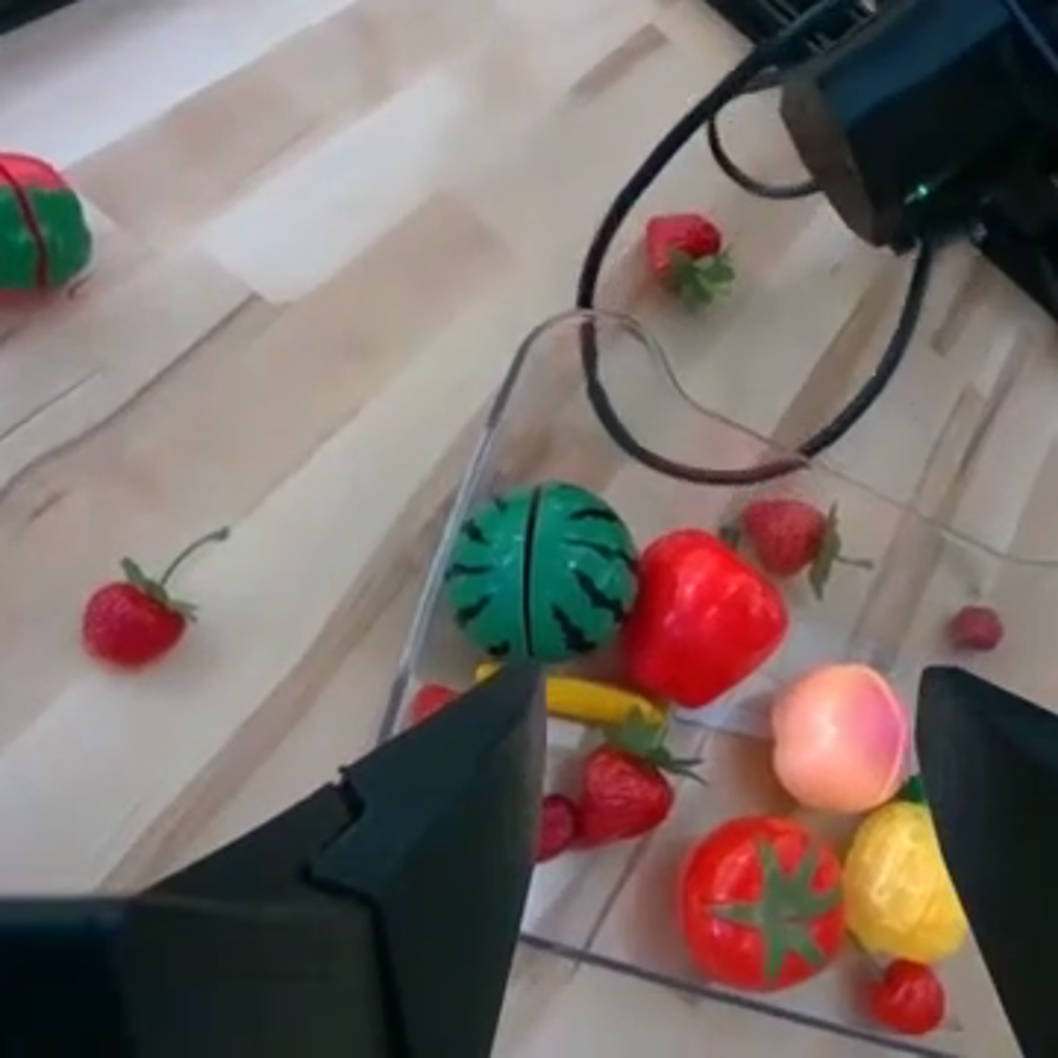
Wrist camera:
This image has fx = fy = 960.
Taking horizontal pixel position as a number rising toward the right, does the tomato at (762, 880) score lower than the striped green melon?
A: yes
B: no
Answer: B
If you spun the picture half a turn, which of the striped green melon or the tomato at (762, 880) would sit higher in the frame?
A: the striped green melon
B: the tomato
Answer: B
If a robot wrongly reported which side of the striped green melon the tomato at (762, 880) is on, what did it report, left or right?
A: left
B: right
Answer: A
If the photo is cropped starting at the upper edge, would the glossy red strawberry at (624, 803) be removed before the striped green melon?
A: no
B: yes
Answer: A
